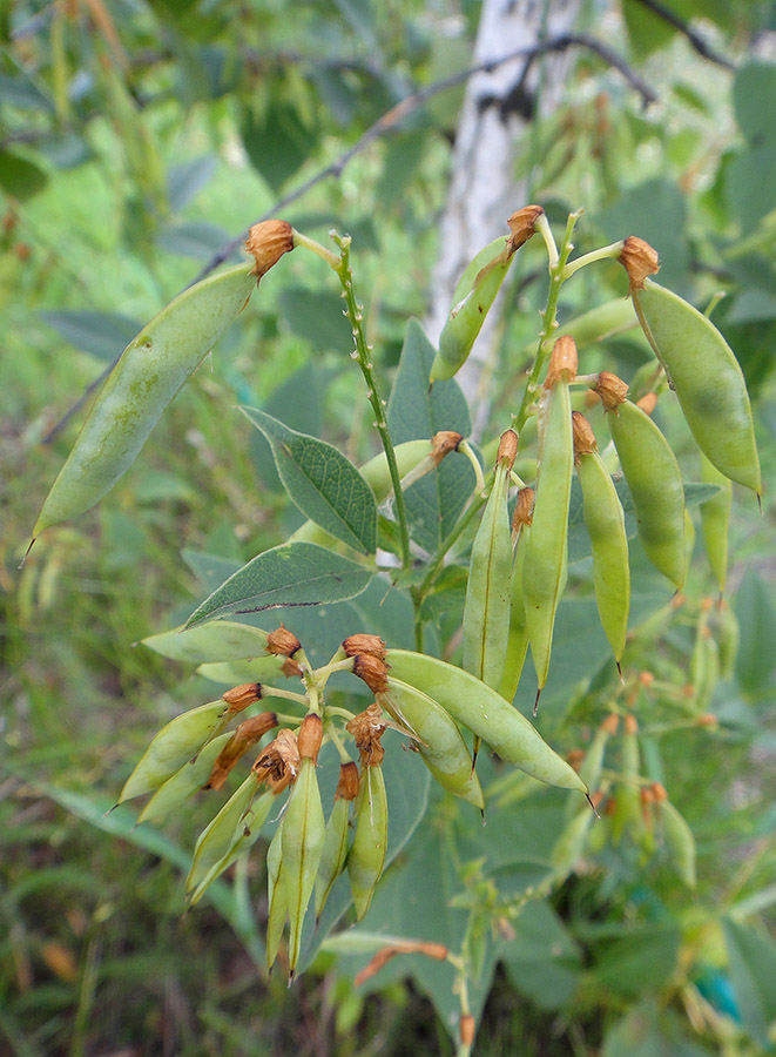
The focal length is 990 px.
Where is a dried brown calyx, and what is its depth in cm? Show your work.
Location: (240, 746)
Endpoints: (203, 788), (269, 712)
Size in pixels = √((269 − 203)² + (788 − 712)²) = 101 px
Actual size ≈ 1.0 cm
Depth = focal length × actual size / size in pixels = 990 × 1.0 / 101 = 9.8 cm
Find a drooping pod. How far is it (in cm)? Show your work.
Location: (551, 509)
Endpoints: (537, 699), (565, 340)
Size in pixels = √((565 − 537)² + (699 − 340)²) = 360 px
Actual size ≈ 3.2 cm
Depth = focal length × actual size / size in pixels = 990 × 3.2 / 360 = 8.8 cm
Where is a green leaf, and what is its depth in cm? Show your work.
Location: (425, 423)
Endpoints: (416, 320), (434, 550)
Size in pixels = √((434 − 416)² + (550 − 320)²) = 231 px
Actual size ≈ 2.9 cm
Depth = focal length × actual size / size in pixels = 990 × 2.9 / 231 = 12.4 cm
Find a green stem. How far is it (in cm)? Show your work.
Location: (372, 388)
Endpoints: (337, 235), (407, 569)
Size in pixels = √((407 − 337)² + (569 − 235)²) = 341 px
Actual size ≈ 3.3 cm
Depth = focal length × actual size / size in pixels = 990 × 3.3 / 341 = 9.6 cm
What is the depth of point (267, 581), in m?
0.10
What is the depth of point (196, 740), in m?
0.10
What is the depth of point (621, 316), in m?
0.12
